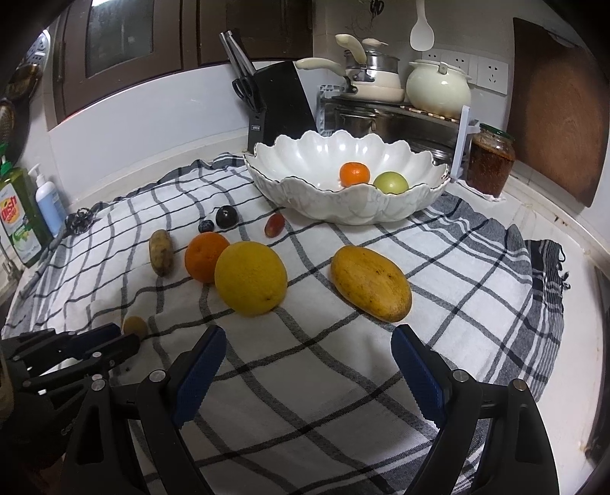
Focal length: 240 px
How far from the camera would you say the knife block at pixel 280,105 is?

17.3 in

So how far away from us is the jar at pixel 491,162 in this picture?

12.9 in

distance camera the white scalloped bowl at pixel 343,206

8.8 in

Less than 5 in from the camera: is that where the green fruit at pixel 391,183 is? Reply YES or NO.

NO

